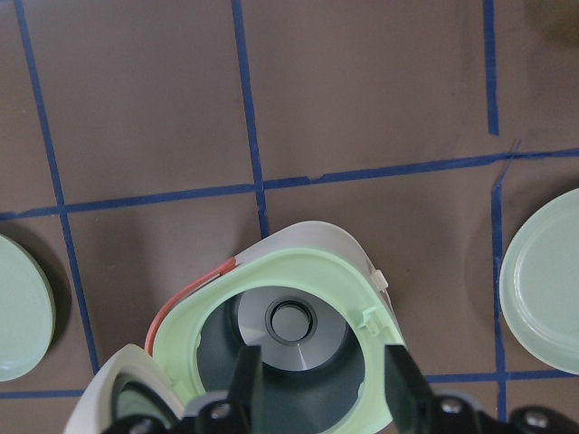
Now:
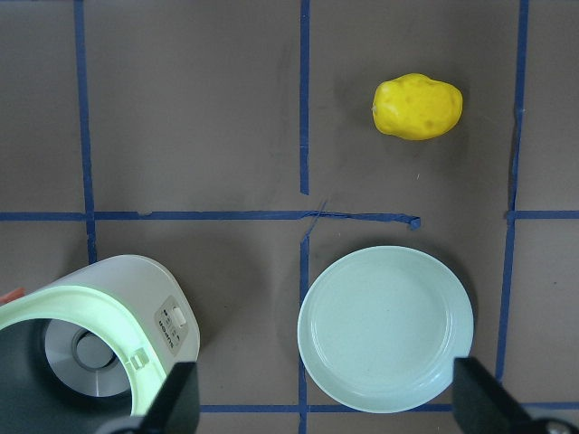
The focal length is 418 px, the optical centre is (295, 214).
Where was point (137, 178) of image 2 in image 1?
[305, 140]
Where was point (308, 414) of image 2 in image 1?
[508, 382]
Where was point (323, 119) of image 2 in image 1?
[512, 45]
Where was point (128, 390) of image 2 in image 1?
[327, 361]
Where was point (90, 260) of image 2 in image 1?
[261, 233]
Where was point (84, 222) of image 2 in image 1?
[254, 193]
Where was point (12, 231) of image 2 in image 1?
[183, 210]
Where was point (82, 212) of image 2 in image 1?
[251, 182]
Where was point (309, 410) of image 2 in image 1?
[509, 377]
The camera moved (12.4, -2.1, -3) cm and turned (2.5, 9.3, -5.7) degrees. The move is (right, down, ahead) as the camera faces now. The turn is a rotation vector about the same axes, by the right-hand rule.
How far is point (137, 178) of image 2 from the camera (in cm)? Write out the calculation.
Same point in image 1: (305, 140)
Lens distortion: small
Corrected for the turn = (305, 140) rotated by (-2.5, -9.3, 5.7) degrees = (243, 156)
Disparity in x = 243 − 137 = 106 px
Pixels from centre = 243 − 295 = -52 px
Depth = (focal length × move right − pixels from centre × move ahead) ÷ disparity = (418 × 12.4 − (-52) × (-3)) ÷ 106 = (5183.2 − 156) ÷ 106 = 5027.2 ÷ 106 = 47.4 cm
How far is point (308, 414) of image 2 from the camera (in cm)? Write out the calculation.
Same point in image 1: (508, 382)
Lens distortion: small
Corrected for the turn = (508, 382) rotated by (-2.5, -9.3, 5.7) degrees = (414, 409)
Disparity in x = 414 − 308 = 106 px
Pixels from centre = 414 − 295 = 119 px
Depth = (focal length × move right − pixels from centre × move ahead) ÷ disparity = (418 × 12.4 − 119 × (-3)) ÷ 106 = (5183.2 − (-357)) ÷ 106 = 5540.2 ÷ 106 = 52.3 cm
